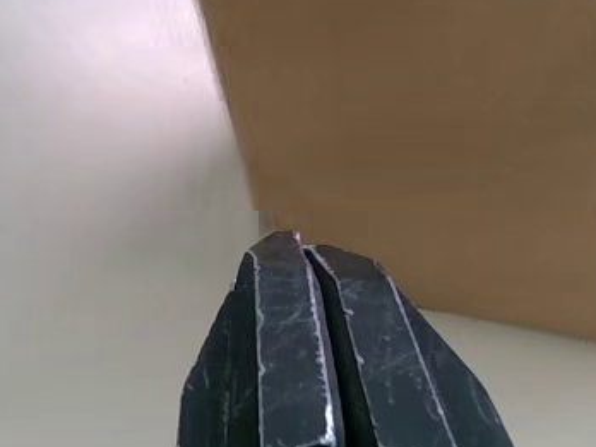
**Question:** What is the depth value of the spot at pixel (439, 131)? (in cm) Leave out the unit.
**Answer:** 14.8

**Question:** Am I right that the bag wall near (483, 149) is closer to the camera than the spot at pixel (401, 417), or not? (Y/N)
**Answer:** N

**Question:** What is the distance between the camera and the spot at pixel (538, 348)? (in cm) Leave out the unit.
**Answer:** 19.2

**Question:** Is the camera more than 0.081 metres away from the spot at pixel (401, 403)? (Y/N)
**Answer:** N

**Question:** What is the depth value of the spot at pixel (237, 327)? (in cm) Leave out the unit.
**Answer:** 7.0

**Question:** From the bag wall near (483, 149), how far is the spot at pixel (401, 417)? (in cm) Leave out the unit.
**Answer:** 9.6

